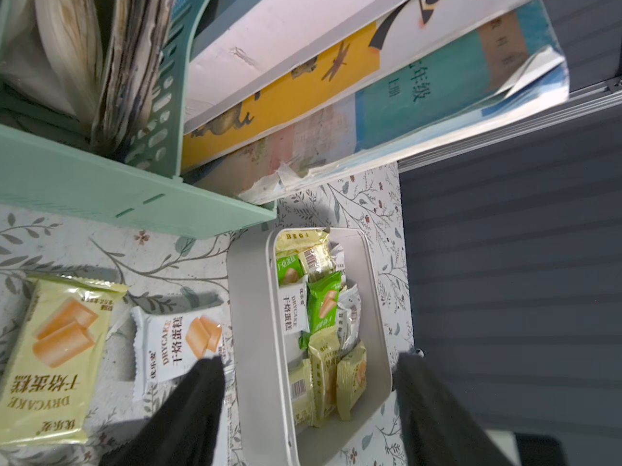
Input: Robot, is the mint green file organiser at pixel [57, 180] under 24 centimeters from your finger tips?
A. Yes B. No
Output: A.
Input: Robot, is the white packet at pixel [179, 338] under 30 centimeters from your finger tips?
A. No B. Yes
Output: B.
Input: Robot, is the yellow packet at pixel [51, 372] under 9.5 centimeters from your finger tips?
A. Yes B. No
Output: B.
Input: Robot, is the storage box at pixel [279, 450] under 40 centimeters from your finger tips?
A. No B. Yes
Output: B.
